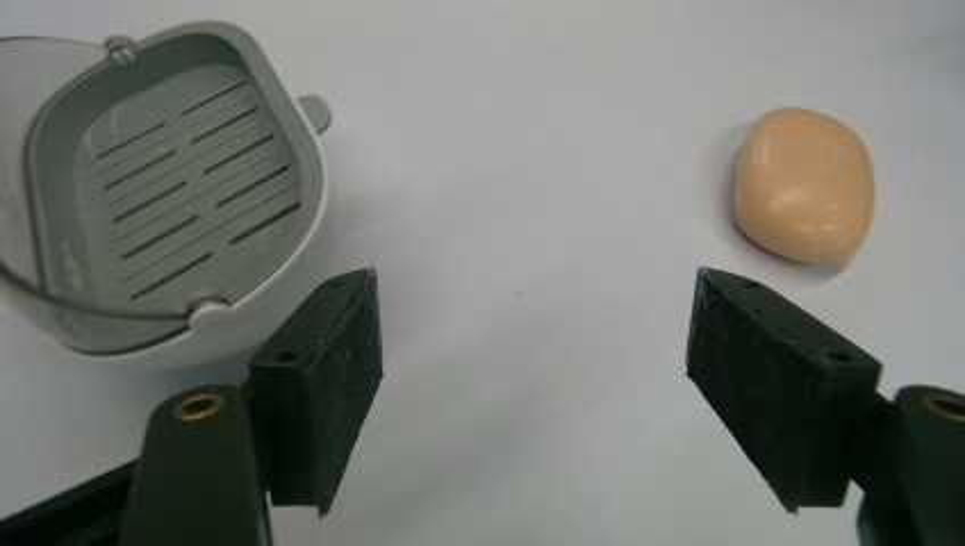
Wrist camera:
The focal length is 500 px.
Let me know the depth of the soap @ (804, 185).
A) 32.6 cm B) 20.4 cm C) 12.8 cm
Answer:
B)
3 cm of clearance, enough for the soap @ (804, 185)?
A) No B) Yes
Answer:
A)
